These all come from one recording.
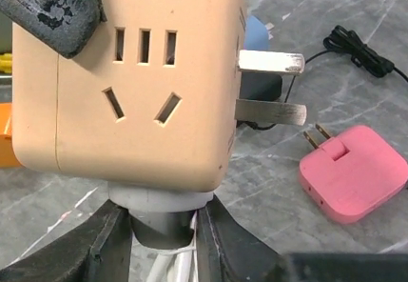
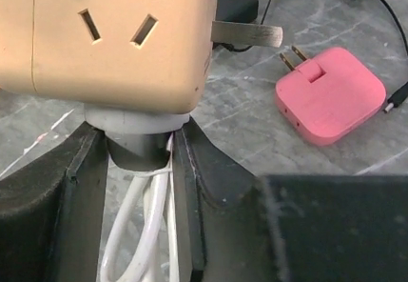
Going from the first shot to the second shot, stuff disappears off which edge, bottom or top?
Top
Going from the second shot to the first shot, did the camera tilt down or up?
Up
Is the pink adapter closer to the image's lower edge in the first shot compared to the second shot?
Yes
